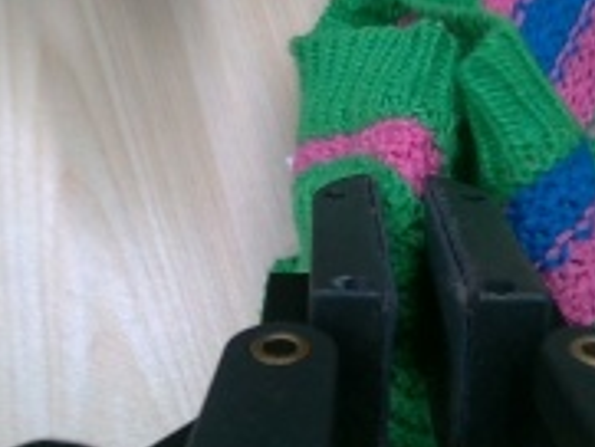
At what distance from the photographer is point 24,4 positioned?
209 mm

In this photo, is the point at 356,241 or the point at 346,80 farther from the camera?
the point at 346,80

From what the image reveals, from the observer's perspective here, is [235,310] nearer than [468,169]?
No

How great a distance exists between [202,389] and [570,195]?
0.096m

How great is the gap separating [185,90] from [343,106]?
80 mm

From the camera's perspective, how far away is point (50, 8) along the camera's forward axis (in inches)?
8.15

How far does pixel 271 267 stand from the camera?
17.1 centimetres

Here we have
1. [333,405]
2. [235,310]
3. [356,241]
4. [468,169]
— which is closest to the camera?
[333,405]

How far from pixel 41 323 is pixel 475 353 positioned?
130 mm

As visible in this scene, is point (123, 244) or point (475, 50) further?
point (123, 244)

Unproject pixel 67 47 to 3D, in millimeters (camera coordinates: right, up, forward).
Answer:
(-65, 50, 201)

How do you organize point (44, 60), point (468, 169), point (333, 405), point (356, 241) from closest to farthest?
point (333, 405) < point (356, 241) < point (468, 169) < point (44, 60)

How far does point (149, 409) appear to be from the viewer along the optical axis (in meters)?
0.166

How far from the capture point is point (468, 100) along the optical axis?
0.117 metres

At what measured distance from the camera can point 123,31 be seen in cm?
20.0

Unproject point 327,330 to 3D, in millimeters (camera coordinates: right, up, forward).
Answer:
(3, -11, 76)

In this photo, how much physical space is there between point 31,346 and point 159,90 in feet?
0.238

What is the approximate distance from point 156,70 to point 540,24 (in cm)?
10.1

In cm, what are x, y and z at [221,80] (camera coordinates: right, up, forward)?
(-2.0, 3.8, 19.0)

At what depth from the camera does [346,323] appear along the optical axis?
0.076m

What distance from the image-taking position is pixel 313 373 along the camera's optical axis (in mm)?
67

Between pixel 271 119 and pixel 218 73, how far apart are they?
0.068 feet

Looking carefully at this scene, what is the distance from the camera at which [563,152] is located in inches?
4.27
